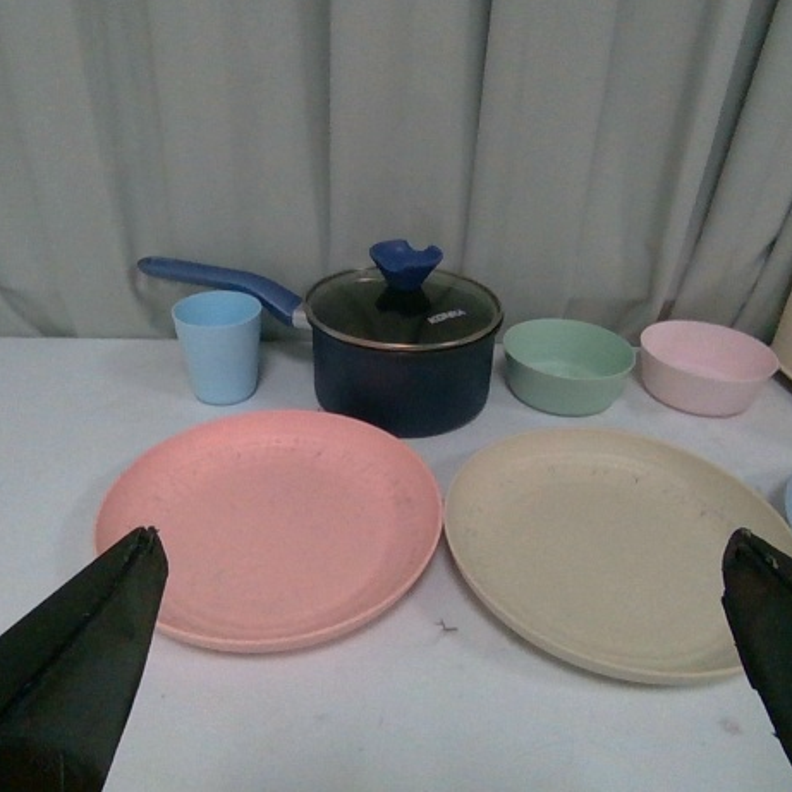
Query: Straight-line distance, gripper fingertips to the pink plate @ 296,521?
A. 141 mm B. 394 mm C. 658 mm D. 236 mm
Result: B.
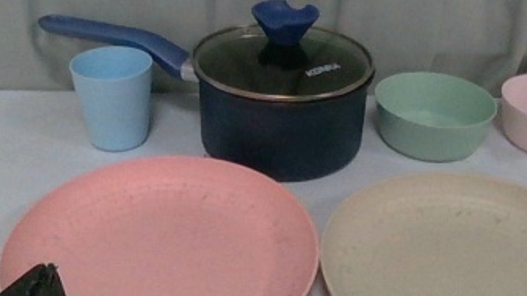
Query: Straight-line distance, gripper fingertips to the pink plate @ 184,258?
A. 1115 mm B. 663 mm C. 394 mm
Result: C.
